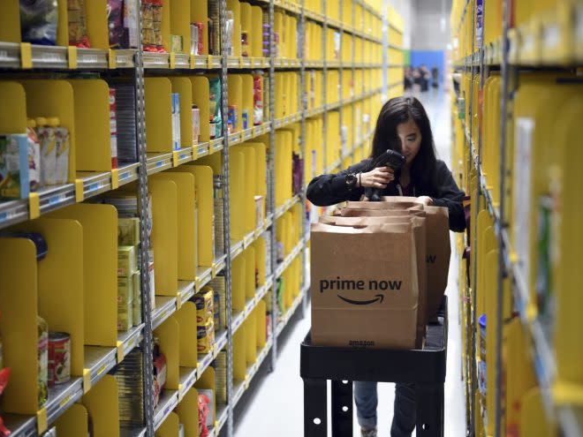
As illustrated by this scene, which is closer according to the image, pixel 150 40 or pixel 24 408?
pixel 24 408

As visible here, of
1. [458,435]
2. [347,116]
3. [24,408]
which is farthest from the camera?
[347,116]

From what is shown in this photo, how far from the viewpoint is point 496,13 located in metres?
2.34

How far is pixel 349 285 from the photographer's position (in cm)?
231

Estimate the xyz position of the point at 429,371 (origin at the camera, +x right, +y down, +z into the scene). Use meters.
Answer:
(0.40, 0.44, 2.36)

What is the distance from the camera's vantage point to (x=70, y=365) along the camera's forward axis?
240 cm

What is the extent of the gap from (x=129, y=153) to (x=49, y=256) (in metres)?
0.61

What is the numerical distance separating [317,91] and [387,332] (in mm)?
4790

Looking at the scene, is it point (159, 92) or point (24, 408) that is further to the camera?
point (159, 92)

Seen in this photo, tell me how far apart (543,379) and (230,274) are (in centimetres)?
306

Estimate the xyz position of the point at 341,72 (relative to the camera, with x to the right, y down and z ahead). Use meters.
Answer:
(0.52, -1.51, 8.46)

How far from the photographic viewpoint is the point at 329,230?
230 centimetres

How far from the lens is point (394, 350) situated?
7.72 ft

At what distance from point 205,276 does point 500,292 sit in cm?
214

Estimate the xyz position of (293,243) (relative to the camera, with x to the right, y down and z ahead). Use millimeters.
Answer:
(16, 183, 6016)

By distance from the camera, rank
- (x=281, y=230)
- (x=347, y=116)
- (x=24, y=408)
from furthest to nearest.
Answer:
(x=347, y=116)
(x=281, y=230)
(x=24, y=408)

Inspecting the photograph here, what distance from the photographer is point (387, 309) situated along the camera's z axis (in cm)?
232

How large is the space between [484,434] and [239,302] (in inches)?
85.6

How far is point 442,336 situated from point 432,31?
29.2m

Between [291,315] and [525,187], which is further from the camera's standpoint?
[291,315]

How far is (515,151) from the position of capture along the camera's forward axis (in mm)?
1539

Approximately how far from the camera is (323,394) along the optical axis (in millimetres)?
2464

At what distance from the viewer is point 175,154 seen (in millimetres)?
3225
